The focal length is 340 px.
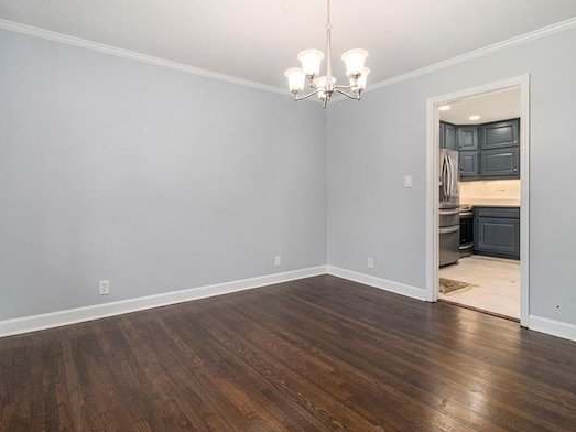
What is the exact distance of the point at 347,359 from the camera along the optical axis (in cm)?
236

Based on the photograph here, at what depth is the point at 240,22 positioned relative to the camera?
256cm

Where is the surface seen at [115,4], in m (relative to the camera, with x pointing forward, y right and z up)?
(2.33, -1.20, 1.47)

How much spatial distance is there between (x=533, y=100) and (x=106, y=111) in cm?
367

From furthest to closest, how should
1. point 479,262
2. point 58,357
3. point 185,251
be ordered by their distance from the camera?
point 479,262
point 185,251
point 58,357

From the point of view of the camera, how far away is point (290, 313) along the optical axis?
3.26 meters

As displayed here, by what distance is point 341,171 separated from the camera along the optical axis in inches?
179

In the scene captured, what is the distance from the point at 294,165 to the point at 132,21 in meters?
2.43

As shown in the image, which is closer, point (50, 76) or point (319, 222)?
point (50, 76)

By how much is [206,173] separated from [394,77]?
2333 mm

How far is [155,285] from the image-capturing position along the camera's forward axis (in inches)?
133

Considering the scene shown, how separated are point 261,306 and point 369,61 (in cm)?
265

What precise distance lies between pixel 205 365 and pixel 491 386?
176 cm

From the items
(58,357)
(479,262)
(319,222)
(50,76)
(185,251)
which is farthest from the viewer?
(479,262)

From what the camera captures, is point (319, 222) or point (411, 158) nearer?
point (411, 158)

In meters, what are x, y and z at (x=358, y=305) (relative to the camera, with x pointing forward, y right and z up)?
(3.49, 0.71, -0.91)

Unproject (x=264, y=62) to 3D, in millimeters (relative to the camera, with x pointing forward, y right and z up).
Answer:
(3344, -231, 1515)

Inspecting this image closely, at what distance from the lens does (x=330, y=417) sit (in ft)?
5.75

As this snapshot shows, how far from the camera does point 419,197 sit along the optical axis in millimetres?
3705

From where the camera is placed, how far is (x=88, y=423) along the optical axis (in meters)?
1.69

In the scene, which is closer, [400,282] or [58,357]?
[58,357]

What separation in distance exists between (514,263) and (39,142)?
21.3ft

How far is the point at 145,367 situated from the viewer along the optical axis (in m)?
2.23
